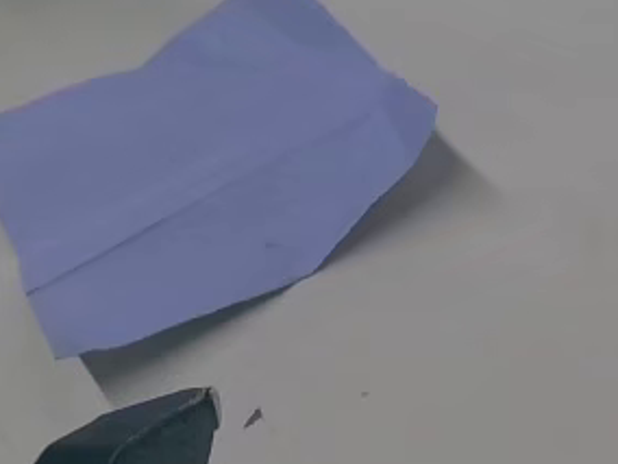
> From the camera, how far is the spot at pixel (x=72, y=236) in mm? Tell me briefly.
Approximately 277 mm.
> Compared with the spot at pixel (x=20, y=101), is the spot at pixel (x=527, y=173) farther from the camera?
no
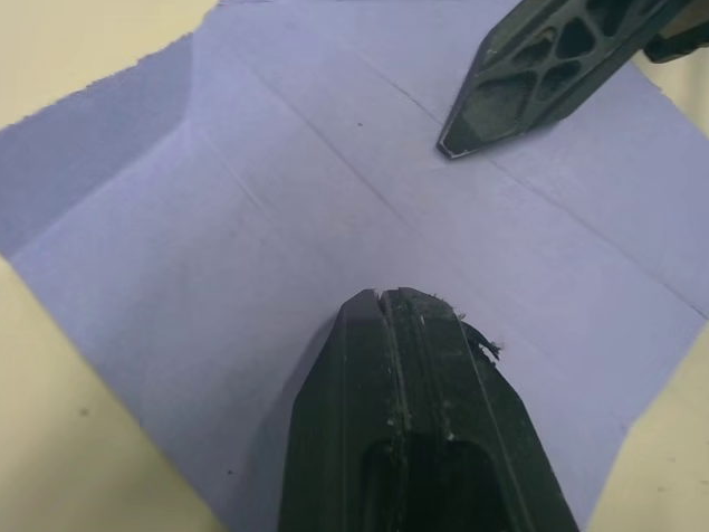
> From the camera, how far is the spot at pixel (x=486, y=469) in mm? Tell me briefly.
Approximately 54 mm.
> Compared with the spot at pixel (x=604, y=252), is the spot at pixel (x=389, y=442) farther from the camera?
no
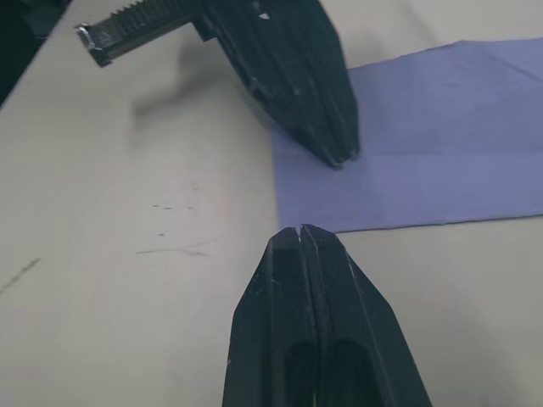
> From the camera, how far is the spot at pixel (x=330, y=239) in mm? Tell me briefly.
Approximately 81 mm.
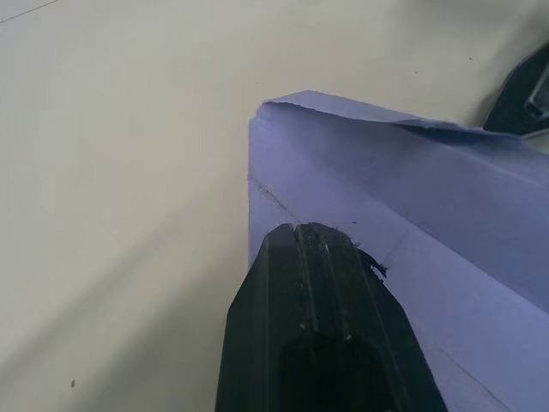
> From the camera, how far is the spot at pixel (x=147, y=277) in mm? Tell me briefly.
Approximately 106 mm.
